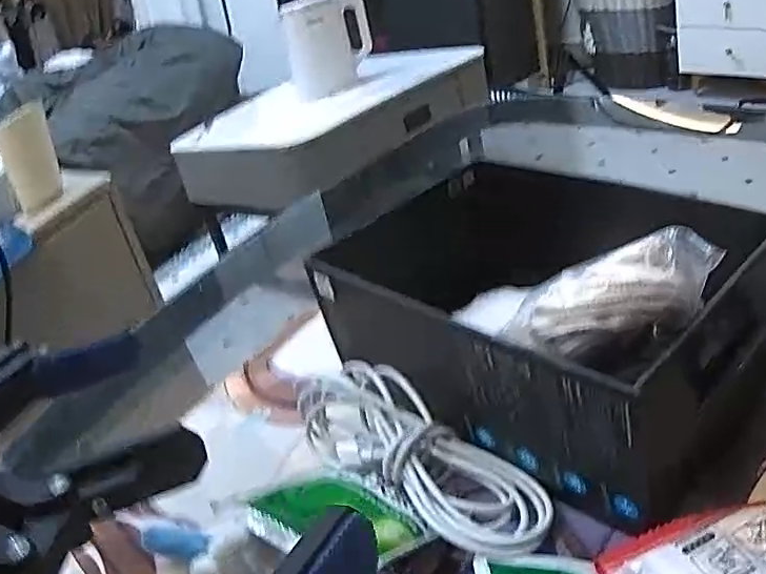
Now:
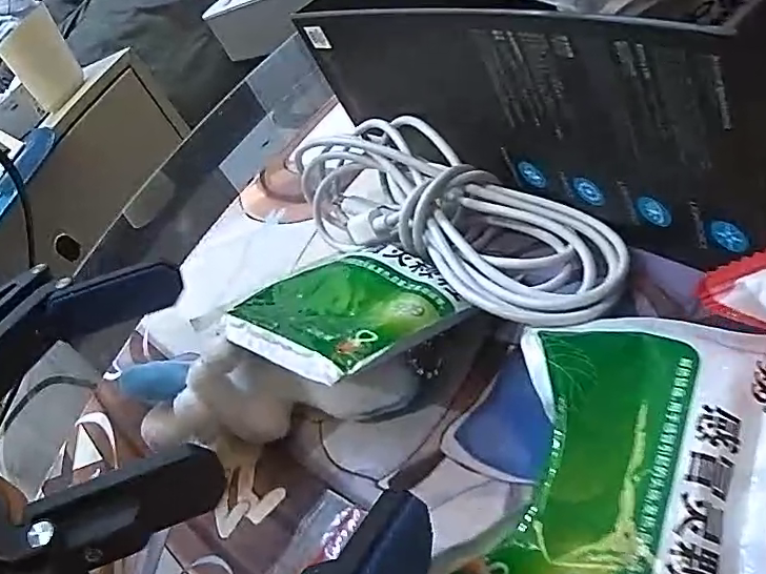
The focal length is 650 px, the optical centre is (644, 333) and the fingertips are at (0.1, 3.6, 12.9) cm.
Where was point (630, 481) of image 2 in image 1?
out of view
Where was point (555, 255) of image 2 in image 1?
[499, 504]
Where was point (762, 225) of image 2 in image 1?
[647, 507]
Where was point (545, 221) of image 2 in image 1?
[494, 476]
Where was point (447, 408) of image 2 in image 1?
out of view
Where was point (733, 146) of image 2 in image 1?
[632, 457]
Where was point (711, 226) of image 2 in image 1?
[614, 499]
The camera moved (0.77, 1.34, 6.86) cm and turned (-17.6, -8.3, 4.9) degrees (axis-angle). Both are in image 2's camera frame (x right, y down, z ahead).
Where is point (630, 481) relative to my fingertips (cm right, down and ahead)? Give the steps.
Same point in image 1: out of view, so can't triangulate
Estimated depth ≈ 12.4 cm
Right of the camera = (x - centre x) * depth / focal length = (630 - 644) * 12.4 / 650 = -0.3 cm
Down from the camera = (y - centre y) * depth / focal length = (481 - 333) * 12.4 / 650 = 2.8 cm
From the fingertips = (right, down, depth) - fingertips = (-0.3, 2.8, 12.4) - (0.1, 3.6, 12.9) = (-0.4, -0.8, -0.5) cm
Between the fingers? yes
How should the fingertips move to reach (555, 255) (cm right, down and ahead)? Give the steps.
Same point in image 1: (499, 504)
Lens distortion: too large to triangulate
Estimated depth ≈ 17.0 cm
Right of the camera = (x - centre x) * depth / focal length = (555 - 644) * 17.0 / 650 = -2.3 cm
Down from the camera = (y - centre y) * depth / focal length = (255 - 333) * 17.0 / 650 = -2.0 cm
From the fingertips = (right, down, depth) - fingertips = (-2.3, -2.0, 17.0) - (0.1, 3.6, 12.9) = (-2.4, -5.6, 4.1) cm
Between the fingers? no
